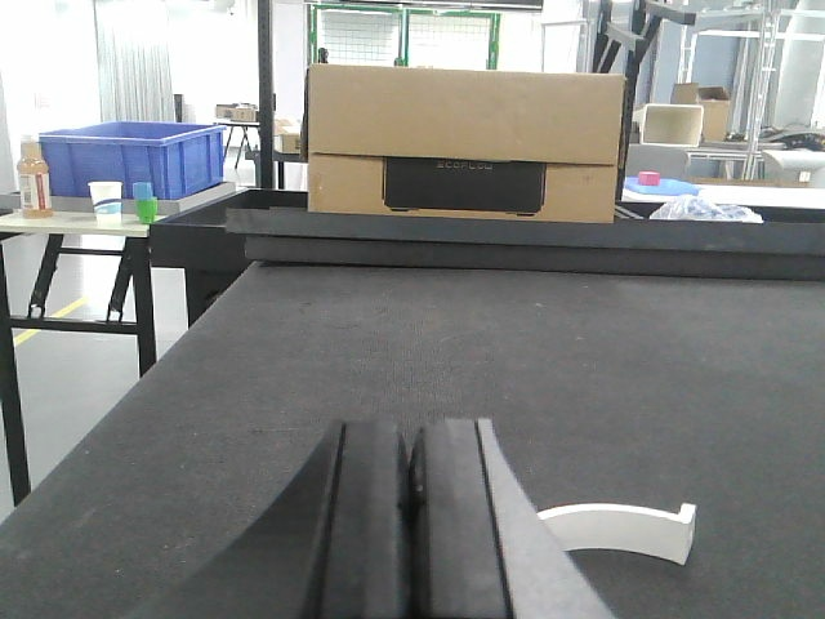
Q: What's the cardboard box near (410,142)'s width?
A: About 20.6 cm
Q: How much distance separates the camera from the white curved strip?
A: About 35.7 cm
Q: Which lies at the greater depth: the cardboard box near (410,142) or the blue bin?
A: The blue bin
Q: What is the maximum extent of the cardboard box near (410,142)?
A: About 45.5 cm
